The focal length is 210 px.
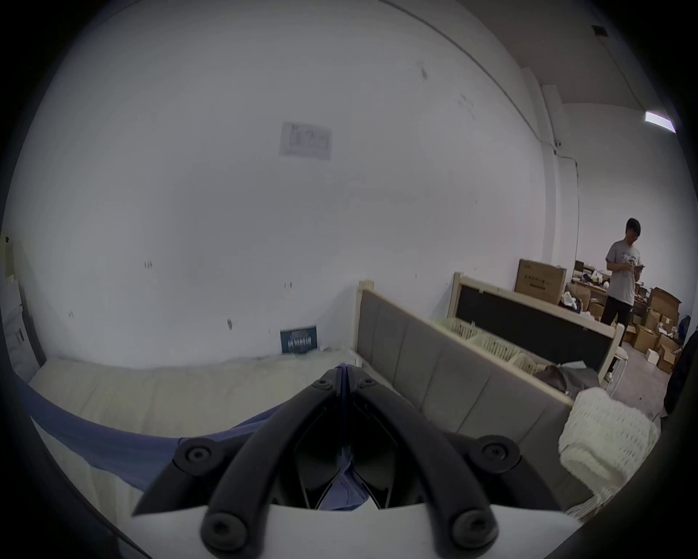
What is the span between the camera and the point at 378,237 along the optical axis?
0.96 metres

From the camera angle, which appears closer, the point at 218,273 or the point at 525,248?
the point at 218,273

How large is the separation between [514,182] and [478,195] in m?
0.67

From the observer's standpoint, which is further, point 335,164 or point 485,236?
point 485,236

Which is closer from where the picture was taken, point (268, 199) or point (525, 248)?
point (268, 199)

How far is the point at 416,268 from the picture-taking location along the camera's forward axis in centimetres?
110.7

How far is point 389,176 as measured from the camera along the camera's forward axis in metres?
0.91

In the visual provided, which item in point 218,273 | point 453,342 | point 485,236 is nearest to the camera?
point 453,342

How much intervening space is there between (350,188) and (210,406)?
99.1 cm

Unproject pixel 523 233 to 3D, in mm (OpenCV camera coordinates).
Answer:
(1738, -465, 1550)

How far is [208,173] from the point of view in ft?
1.93

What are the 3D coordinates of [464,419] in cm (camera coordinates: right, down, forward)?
(27.7, 33.6, 37.4)

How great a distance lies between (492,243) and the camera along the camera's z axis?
1.40 meters

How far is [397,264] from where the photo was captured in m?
1.05

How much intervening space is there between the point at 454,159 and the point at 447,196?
269 millimetres

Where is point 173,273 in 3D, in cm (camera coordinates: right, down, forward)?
(-68.1, -2.4, 61.2)

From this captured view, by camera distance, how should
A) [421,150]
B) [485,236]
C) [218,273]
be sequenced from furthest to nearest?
[485,236] → [421,150] → [218,273]

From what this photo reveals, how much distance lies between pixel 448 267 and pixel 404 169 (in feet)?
2.18

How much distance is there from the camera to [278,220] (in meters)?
0.77

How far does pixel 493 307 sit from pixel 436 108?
127.1 centimetres

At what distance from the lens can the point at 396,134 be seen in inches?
34.24

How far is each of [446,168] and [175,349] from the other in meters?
1.71

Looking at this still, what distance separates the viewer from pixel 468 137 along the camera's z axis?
106.0cm
